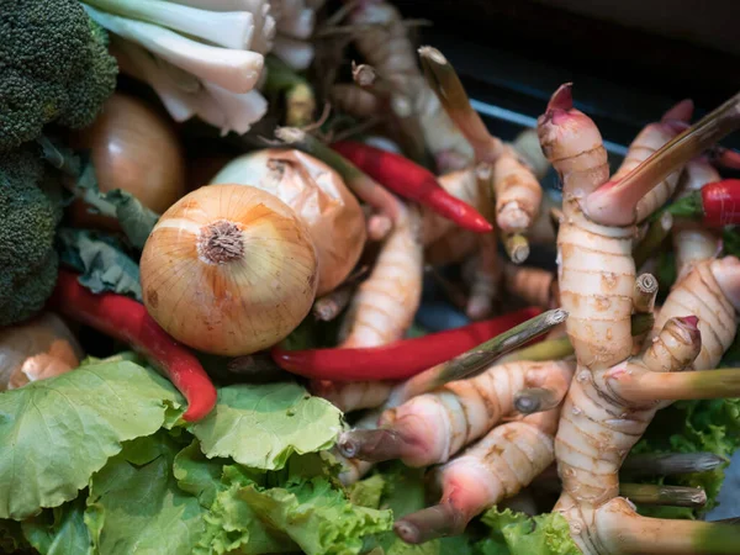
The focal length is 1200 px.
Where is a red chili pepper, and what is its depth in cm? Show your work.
Location: (397, 352)
Edge pixels: (284, 369), (540, 312)
Span in the image = sqrt((540 - 284)^2 + (369 - 312)^2) = 262 px
Physical span ≈ 11.8 cm
Distance from the camera = focal length * physical span / span in the image = 1200 * 11.8 / 262 = 54.0 cm
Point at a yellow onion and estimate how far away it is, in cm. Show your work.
Location: (228, 270)
Edge pixels: (141, 275), (317, 264)
Span in the image = sqrt((317 - 141)^2 + (275 - 264)^2) = 176 px
Physical span ≈ 7.1 cm
Distance from the camera = focal length * physical span / span in the image = 1200 * 7.1 / 176 = 48.4 cm
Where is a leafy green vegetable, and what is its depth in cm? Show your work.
Location: (267, 424)
Edge pixels: (193, 431), (341, 418)
Span in the image = sqrt((341 - 193)^2 + (431 - 418)^2) = 149 px
Physical span ≈ 6.1 cm
Distance from the camera = focal length * physical span / span in the image = 1200 * 6.1 / 149 = 49.1 cm
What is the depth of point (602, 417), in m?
0.49
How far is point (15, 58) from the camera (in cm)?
48.6
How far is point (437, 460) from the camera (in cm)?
51.2
